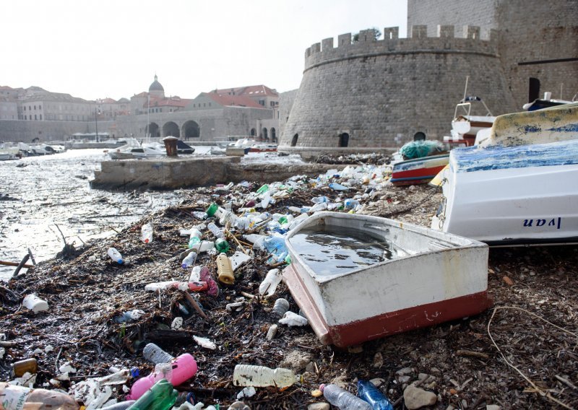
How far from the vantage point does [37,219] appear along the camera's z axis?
8.76m

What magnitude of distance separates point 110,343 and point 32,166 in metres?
22.0

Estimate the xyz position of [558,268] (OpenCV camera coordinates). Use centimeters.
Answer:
(216, 51, 336)

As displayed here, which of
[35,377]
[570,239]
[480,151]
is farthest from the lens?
[480,151]

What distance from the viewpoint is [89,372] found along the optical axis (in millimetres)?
2721

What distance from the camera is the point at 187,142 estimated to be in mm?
47188

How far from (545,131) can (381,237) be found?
1910mm

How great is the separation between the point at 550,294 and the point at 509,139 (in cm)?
179

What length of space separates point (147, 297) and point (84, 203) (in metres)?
7.56

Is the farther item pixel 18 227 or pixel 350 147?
pixel 350 147

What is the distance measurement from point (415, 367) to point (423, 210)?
360cm

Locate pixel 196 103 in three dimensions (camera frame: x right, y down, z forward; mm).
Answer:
(-11698, -12891, 53406)

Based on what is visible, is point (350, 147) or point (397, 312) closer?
point (397, 312)

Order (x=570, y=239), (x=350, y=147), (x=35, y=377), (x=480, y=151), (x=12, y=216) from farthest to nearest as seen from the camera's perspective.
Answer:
(x=350, y=147)
(x=12, y=216)
(x=480, y=151)
(x=570, y=239)
(x=35, y=377)

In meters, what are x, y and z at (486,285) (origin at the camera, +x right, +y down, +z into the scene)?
(1.29, 0.52, 2.74)

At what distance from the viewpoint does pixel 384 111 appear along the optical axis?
17141mm

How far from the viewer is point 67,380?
2.60 meters

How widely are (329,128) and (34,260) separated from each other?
14.2 meters

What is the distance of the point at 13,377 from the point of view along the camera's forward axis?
2.55 m

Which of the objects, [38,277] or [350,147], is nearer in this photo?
[38,277]

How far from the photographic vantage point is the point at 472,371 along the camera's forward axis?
237 cm

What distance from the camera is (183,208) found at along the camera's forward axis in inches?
298

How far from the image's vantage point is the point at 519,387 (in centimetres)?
222
